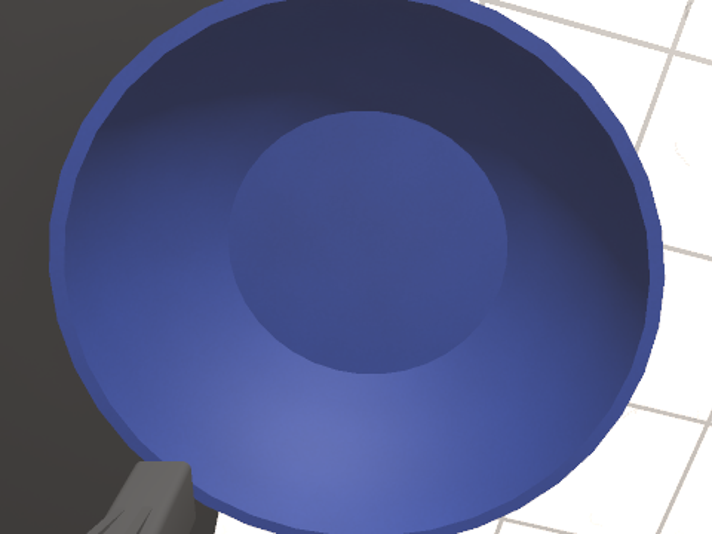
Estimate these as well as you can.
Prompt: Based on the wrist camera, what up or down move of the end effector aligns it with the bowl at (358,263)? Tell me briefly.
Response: Jog 0.8 inches up.

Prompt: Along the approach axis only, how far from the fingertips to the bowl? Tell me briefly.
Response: About 2.5 inches along the axis.

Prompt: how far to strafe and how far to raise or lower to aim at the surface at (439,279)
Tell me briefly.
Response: 0.2 inches left and 0.6 inches up, roughly.

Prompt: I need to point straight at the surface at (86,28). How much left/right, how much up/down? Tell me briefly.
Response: Translate 3.2 inches left and 2.9 inches up.

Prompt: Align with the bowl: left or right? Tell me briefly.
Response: Left!

